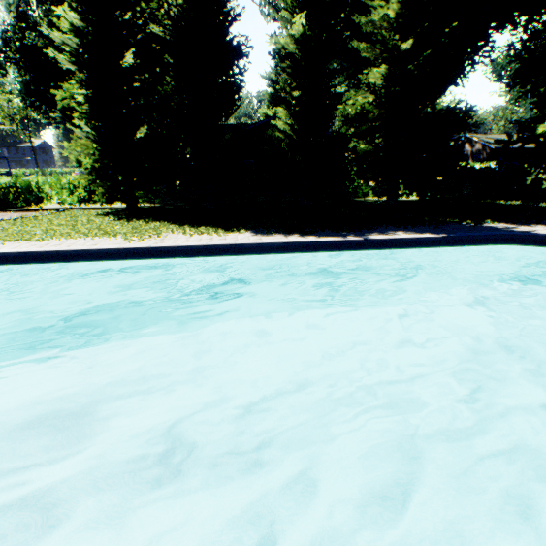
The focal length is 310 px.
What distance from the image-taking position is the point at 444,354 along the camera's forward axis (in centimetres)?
775

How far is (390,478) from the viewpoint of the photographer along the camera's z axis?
187 inches

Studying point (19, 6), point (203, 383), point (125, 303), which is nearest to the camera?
point (203, 383)

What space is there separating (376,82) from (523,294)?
1251 centimetres

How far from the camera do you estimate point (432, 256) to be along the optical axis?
1033 cm

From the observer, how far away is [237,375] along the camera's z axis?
7350 mm

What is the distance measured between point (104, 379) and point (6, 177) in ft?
54.1

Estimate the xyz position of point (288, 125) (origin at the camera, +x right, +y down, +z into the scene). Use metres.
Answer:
(0.75, -7.31, 15.88)

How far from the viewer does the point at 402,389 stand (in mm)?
6637

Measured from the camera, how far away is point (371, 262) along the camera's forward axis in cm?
1011

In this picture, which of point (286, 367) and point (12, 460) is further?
point (286, 367)

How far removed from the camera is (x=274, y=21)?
25.4 metres

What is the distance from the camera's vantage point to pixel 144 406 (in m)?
6.50

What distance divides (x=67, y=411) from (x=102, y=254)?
14.1 ft

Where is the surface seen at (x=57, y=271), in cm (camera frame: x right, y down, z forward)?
(-627, -4, 885)

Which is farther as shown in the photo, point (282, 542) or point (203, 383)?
point (203, 383)

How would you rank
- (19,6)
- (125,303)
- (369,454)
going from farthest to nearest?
(19,6) → (125,303) → (369,454)

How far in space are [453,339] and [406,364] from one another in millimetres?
1864

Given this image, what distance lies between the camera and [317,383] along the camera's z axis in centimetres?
695

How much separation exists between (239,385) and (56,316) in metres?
6.39

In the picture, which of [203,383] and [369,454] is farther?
[203,383]

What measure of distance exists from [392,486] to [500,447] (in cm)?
211

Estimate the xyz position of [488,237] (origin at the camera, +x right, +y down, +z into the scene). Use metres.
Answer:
(6.97, -1.13, 10.36)
